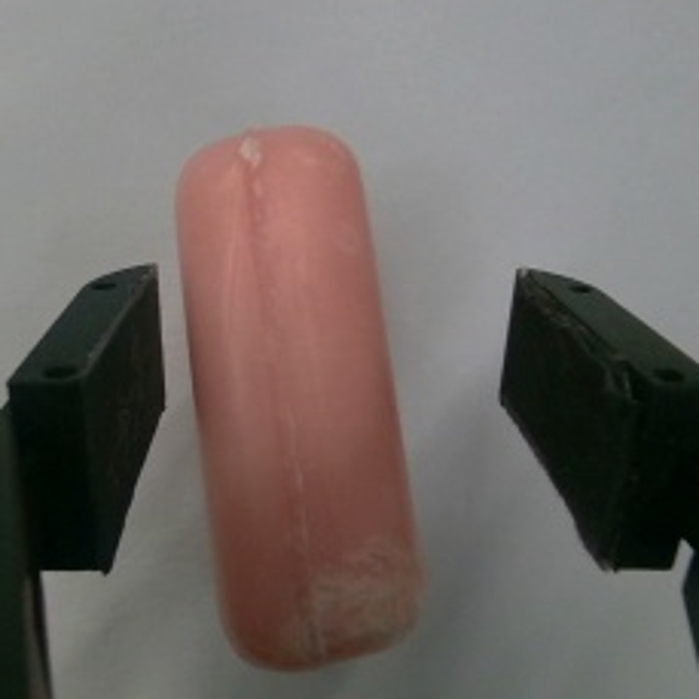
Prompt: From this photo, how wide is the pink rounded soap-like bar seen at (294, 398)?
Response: roughly 2.9 cm

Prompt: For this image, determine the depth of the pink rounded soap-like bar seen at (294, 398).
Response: roughly 9.2 cm

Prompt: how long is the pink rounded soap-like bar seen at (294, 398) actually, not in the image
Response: roughly 7.6 cm

